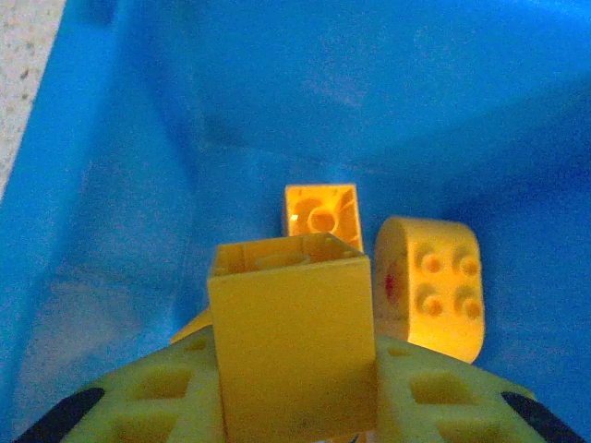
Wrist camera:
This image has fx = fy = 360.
Prompt: Can you measure the surface at column 152, row 240 to the surface at column 344, row 150? Tell me briefly.
Response: About 8.7 centimetres.

Prompt: whether the surface at column 344, row 150 is farther from the viewer than the surface at column 270, row 311
Answer yes or no.
Response: Yes.

Prompt: Is the surface at column 198, row 47 nearer the camera than the surface at column 30, row 17 is? Answer yes or no.
Response: Yes.

Prompt: Can you tell how far the surface at column 152, row 240 is from the camera? Answer in a sentence.
Response: The surface at column 152, row 240 sits about 11.1 centimetres away.

Prompt: What's the distance to the surface at column 404, row 43 from the camera position? Answer in a sentence.
Response: I'd say 9.5 centimetres.

Prompt: please estimate depth for the surface at column 343, row 178
Answer in a sentence.
Response: It's about 17.3 centimetres away.

